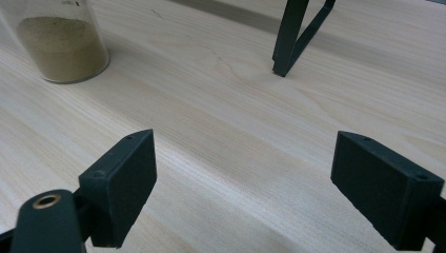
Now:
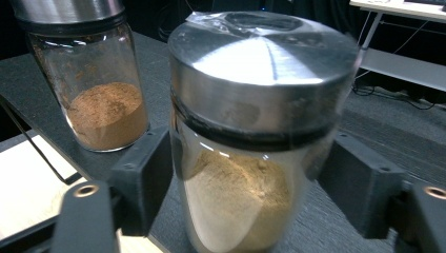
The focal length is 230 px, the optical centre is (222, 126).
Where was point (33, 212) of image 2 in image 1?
out of view
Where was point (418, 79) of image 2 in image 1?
out of view
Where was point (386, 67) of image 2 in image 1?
out of view
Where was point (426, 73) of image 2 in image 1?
out of view
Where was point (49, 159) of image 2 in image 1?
out of view
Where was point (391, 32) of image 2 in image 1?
out of view
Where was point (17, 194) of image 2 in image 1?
out of view
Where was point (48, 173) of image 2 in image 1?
out of view
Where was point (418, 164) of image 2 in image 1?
out of view
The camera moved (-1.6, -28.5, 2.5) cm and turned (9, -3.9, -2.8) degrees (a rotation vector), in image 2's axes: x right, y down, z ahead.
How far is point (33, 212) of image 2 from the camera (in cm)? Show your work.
In image 1: out of view, so can't triangulate
Depth by eye ≈ 32.7 cm
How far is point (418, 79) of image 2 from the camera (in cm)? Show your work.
In image 1: out of view, so can't triangulate
Depth by eye ≈ 146.9 cm
